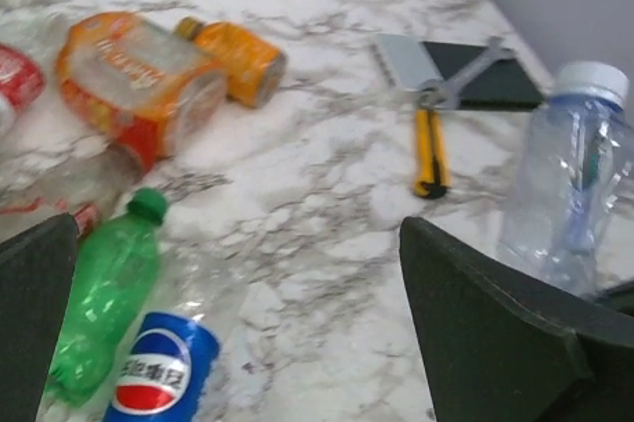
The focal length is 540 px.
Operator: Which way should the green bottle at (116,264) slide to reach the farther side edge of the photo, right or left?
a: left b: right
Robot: b
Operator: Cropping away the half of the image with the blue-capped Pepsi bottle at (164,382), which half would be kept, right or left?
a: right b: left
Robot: a
